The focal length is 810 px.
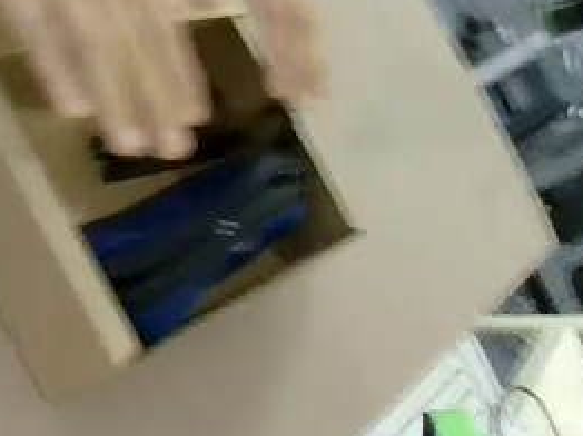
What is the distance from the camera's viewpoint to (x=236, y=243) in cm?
46.0

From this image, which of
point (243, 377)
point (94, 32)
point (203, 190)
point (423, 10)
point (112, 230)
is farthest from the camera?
point (423, 10)

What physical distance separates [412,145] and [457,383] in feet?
1.032

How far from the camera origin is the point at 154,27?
1.253ft

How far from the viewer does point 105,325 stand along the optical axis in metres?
0.398

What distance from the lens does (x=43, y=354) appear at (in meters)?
0.437

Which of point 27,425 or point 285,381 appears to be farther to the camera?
point 285,381

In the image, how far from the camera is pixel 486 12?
324.1 centimetres

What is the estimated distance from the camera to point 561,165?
243.0cm

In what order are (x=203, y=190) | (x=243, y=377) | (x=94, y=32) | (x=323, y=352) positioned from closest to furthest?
(x=94, y=32) → (x=203, y=190) → (x=243, y=377) → (x=323, y=352)

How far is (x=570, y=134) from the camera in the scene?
8.231 ft

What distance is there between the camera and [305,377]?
0.605 meters

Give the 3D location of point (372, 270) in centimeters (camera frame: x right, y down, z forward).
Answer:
(7.2, 4.6, 70.6)

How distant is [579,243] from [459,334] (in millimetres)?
1887

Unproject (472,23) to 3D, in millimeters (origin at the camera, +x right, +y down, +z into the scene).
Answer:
(728, -763, 3091)

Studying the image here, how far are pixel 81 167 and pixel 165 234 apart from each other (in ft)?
0.438

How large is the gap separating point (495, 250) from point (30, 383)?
566mm

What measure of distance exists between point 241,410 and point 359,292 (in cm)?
17.6

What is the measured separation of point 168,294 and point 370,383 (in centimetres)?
28.0

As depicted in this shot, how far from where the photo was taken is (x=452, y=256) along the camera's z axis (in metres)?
0.803

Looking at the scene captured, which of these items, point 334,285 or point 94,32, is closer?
point 94,32

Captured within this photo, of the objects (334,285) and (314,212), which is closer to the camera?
(314,212)

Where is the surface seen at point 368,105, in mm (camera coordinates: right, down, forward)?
(78, -112, 800)
